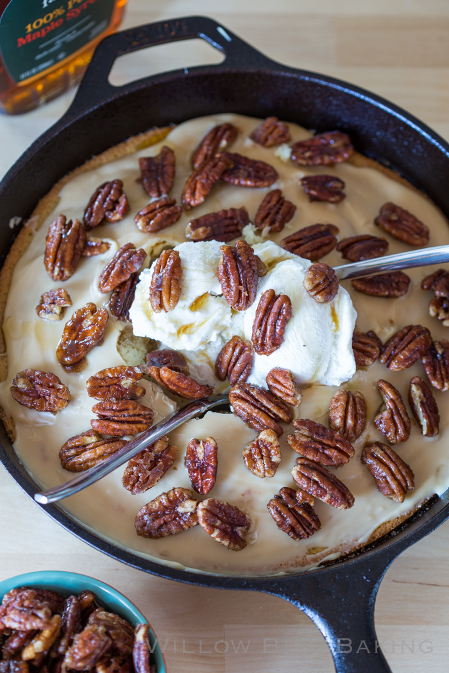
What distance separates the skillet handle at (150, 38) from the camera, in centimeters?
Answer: 49.3
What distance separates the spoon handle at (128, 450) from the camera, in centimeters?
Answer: 42.8
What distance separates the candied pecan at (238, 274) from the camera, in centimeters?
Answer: 43.2
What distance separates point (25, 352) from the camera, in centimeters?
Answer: 45.7
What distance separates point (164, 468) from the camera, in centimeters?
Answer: 43.4
